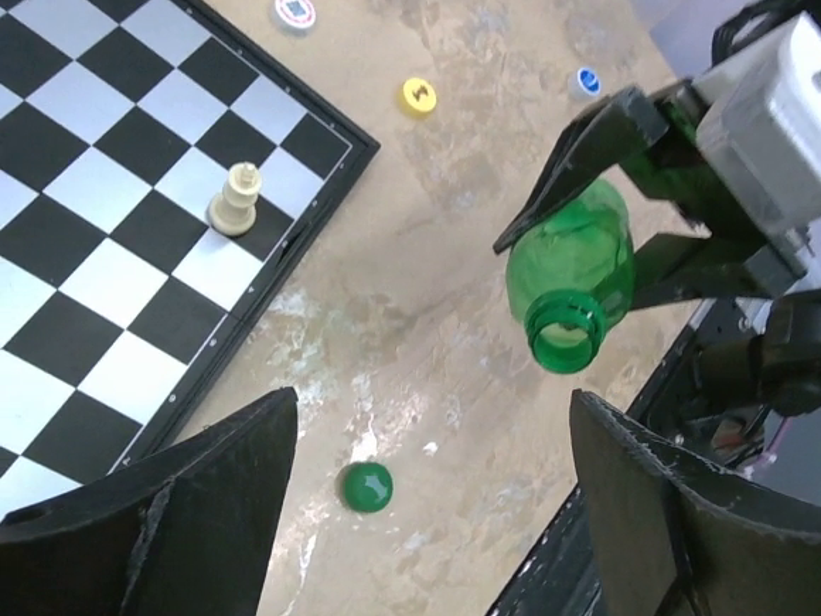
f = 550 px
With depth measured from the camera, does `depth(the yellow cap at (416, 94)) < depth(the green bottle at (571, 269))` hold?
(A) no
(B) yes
A

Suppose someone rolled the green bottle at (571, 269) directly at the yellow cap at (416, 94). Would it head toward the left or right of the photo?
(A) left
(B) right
A

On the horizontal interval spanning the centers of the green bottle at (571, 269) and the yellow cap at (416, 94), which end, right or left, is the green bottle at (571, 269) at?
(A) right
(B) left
A

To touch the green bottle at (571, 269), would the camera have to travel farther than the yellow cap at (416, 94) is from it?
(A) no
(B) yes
A

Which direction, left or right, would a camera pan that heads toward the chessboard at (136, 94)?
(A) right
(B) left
B

